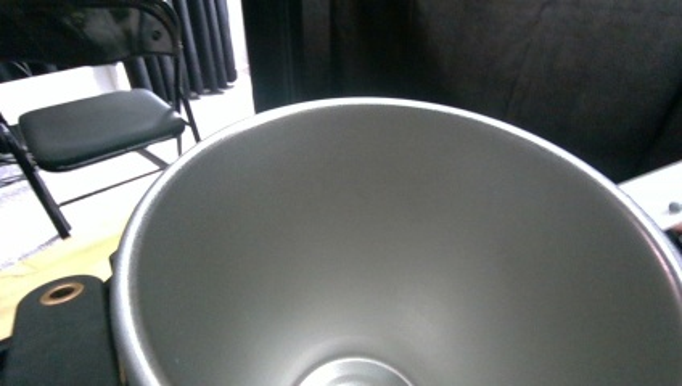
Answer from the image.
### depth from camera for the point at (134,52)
833 millimetres

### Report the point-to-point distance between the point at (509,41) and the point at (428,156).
1115 millimetres

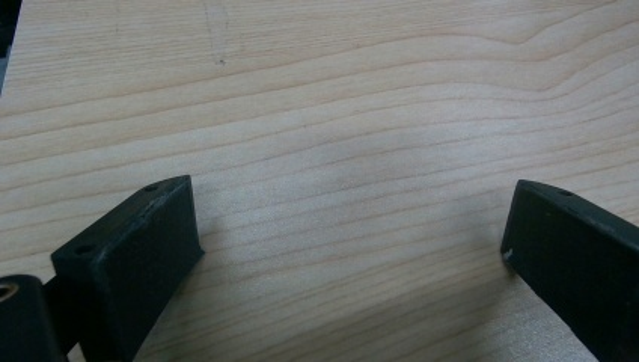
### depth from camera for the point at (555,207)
71 millimetres

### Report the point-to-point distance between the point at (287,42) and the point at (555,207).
110 millimetres

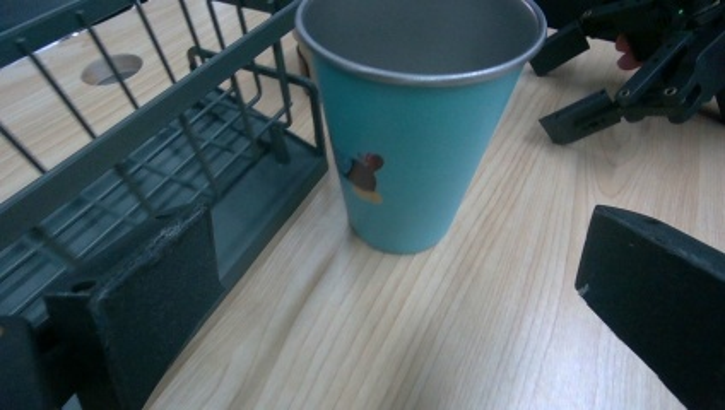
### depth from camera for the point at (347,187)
169 millimetres

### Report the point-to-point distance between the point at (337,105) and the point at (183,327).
83 millimetres

